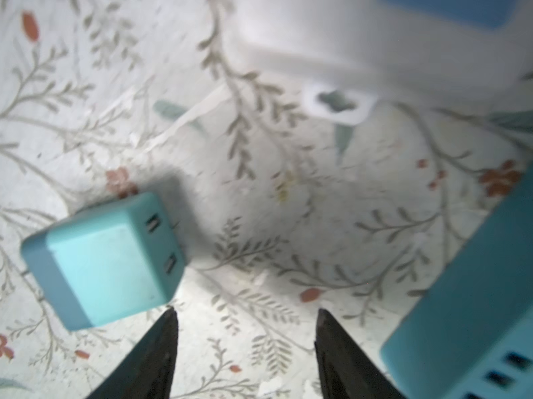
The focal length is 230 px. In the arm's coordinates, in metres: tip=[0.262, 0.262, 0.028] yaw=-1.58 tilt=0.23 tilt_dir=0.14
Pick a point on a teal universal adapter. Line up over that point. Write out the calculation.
Teal universal adapter: pixel (494, 276)
Spot straight below the gripper: (246, 291)
Gap right in the picture ≈ 0.099 m
Gap up in the picture ≈ 0.020 m
Picture right, in the arm's axes = (cos(yaw), sin(yaw)) = (cos(-1.58), sin(-1.58)) = (-0.009, -1.000)
Picture up, in the arm's axes = (-sin(yaw), cos(yaw)) = (1.000, -0.009)
Move = gap right × picture right + gap up × picture up = 0.099 × (-0.009, -1.000) + 0.020 × (1.000, -0.009) = (0.019, -0.099) m
New position = tip + move = (0.262, 0.262) + (0.019, -0.099) = (0.281, 0.163) m
Length of the move = √(0.019² + (-0.099)²) = 0.101 m
Lined up already (within 0.02 m)? 0.101 ≥ 0.02, so no
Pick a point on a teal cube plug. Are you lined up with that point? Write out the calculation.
Teal cube plug: pixel (104, 258)
Spot straight below the gripper: (246, 291)
Gap right in the picture ≈ -0.051 m
Gap up in the picture ≈ 0.030 m
Picture right, in the arm's axes = (cos(yaw), sin(yaw)) = (cos(-1.58), sin(-1.58)) = (-0.009, -1.000)
Picture up, in the arm's axes = (-sin(yaw), cos(yaw)) = (1.000, -0.009)
Move = gap right × picture right + gap up × picture up = -0.051 × (-0.009, -1.000) + 0.030 × (1.000, -0.009) = (0.030, 0.051) m
New position = tip + move = (0.262, 0.262) + (0.030, 0.051) = (0.292, 0.313) m
Length of the move = √(0.030² + 0.051²) = 0.059 m
Lined up (within 0.02 m)? 0.059 ≥ 0.02, so no
